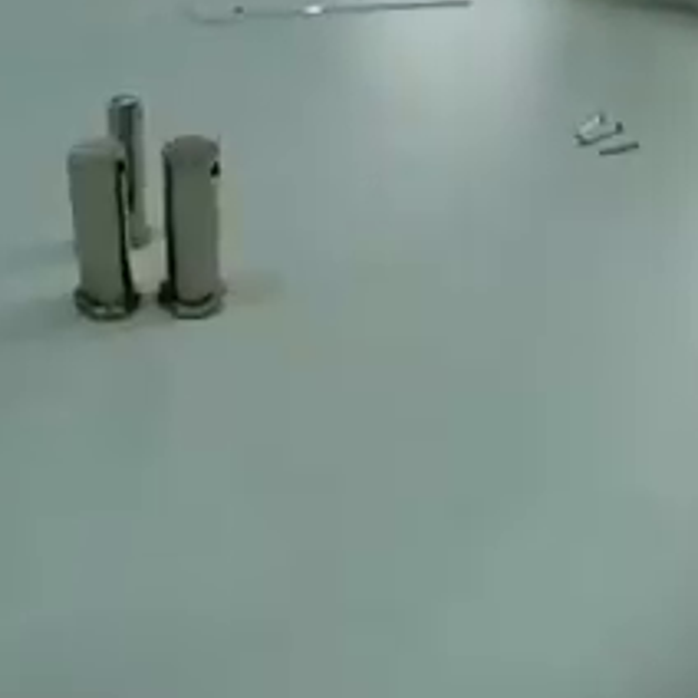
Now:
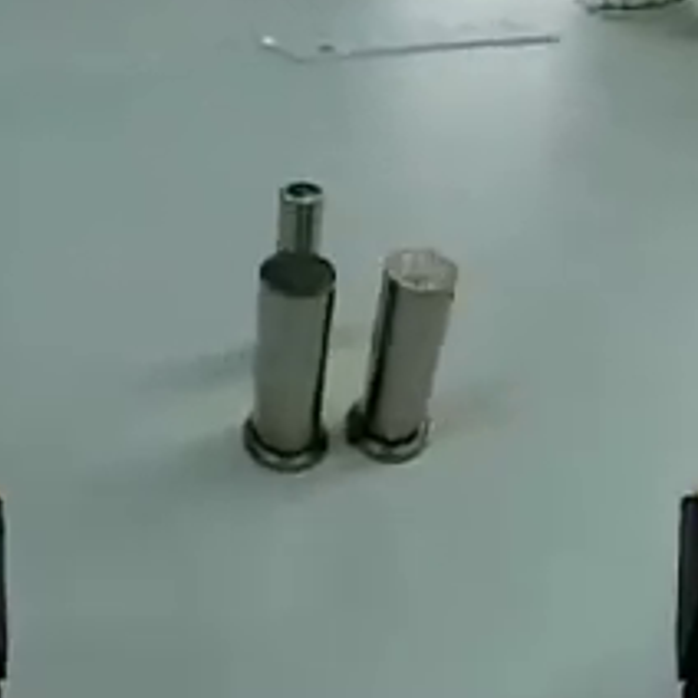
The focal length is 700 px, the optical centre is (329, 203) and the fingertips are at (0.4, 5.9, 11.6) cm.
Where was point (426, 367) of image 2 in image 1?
[210, 239]
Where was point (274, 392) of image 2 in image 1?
[89, 256]
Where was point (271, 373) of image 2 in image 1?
[85, 240]
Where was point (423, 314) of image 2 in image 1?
[195, 190]
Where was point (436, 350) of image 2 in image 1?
[215, 224]
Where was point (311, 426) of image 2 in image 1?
[122, 286]
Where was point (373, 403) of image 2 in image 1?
[172, 270]
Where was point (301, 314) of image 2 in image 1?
[101, 192]
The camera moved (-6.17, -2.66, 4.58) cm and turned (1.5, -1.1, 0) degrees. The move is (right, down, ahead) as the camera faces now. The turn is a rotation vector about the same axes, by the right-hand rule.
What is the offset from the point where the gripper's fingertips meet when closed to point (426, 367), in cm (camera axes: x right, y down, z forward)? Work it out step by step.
In image 1: (210, 239)
Lens distortion: small
With the camera's turn undone = (210, 239) rotated by (-1.5, 1.1, 0) degrees = (224, 257)
Disparity in x = 224 − 426 = -202 px
Pixels from centre = 224 − 329 = -105 px
Depth = (focal length × move right − pixels from centre × move ahead) / disparity = (700 × (-6.17) − (-105) × 4.58) / (-202) = (-4319 − (-480.9)) / (-202) = -3838.1 / (-202) = 19.0 cm
Right of the camera ≈ 2.7 cm
Down from the camera ≈ 4.6 cm
From the fingertips = (right, down, depth) − fingertips = (2.7, 4.6, 19.0) − (0.4, 5.9, 11.6) = (2.3, -1.3, 7.4) cm
Between the fingers? no
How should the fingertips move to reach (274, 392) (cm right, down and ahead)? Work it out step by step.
In image 1: (89, 256)
Lens distortion: small
With the camera's turn undone = (89, 256) rotated by (-1.5, 1.1, 0) degrees = (103, 274)
Disparity in x = 103 − 274 = -171 px
Pixels from centre = 103 − 329 = -226 px
Depth = (focal length × move right − pixels from centre × move ahead) / disparity = (700 × (-6.17) − (-226) × 4.58) / (-171) = (-4319 − (-1035.08)) / (-171) = -3283.92 / (-171) = 19.2 cm
Right of the camera ≈ -1.6 cm
Down from the camera ≈ 5.4 cm
From the fingertips = (right, down, depth) − fingertips = (-1.6, 5.4, 19.2) − (0.4, 5.9, 11.6) = (-2.0, -0.5, 7.6) cm
Between the fingers? no
